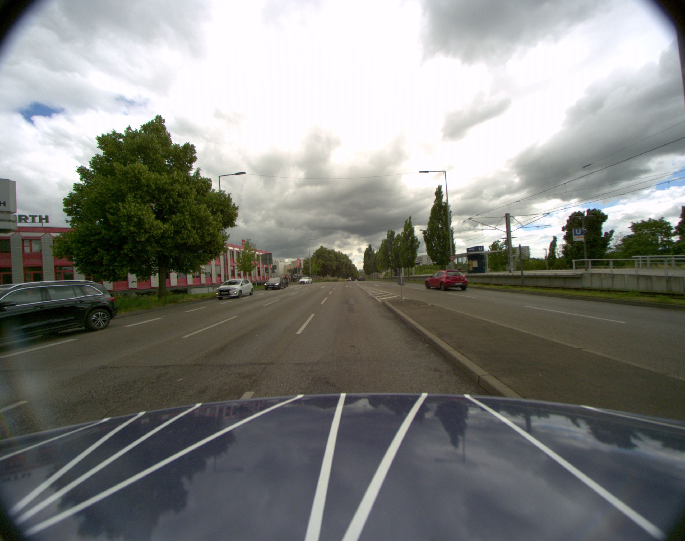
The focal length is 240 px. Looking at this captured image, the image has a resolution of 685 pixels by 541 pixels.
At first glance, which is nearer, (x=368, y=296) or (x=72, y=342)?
(x=72, y=342)

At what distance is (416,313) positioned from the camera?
8317 millimetres

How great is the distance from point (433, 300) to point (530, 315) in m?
4.81

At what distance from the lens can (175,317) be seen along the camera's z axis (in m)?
10.2

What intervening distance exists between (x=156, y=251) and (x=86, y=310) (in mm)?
6899

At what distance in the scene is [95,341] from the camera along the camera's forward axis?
6.77 metres

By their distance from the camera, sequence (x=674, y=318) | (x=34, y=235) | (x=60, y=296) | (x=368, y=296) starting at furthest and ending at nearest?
1. (x=34, y=235)
2. (x=368, y=296)
3. (x=60, y=296)
4. (x=674, y=318)

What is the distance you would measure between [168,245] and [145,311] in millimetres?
3827

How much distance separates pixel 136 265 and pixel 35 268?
23108mm

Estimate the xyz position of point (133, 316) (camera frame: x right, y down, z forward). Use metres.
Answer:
(-10.18, 2.08, 11.67)

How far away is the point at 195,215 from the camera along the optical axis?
48.0 ft

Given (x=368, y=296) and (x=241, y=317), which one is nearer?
(x=241, y=317)

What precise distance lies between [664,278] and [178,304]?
27.4 metres

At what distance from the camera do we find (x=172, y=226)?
13975 millimetres

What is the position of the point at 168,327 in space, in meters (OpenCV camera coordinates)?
(-6.03, 1.86, 8.26)

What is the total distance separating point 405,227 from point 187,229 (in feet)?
98.5

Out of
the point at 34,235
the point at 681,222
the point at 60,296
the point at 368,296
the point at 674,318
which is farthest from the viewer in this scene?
the point at 681,222

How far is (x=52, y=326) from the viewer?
21.7 feet

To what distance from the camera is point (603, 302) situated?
950 centimetres

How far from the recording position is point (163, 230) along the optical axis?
481 inches

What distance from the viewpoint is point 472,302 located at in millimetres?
11324

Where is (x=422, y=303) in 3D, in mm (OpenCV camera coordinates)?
(3654, 1391, 11187)

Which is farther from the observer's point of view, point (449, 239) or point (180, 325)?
point (449, 239)
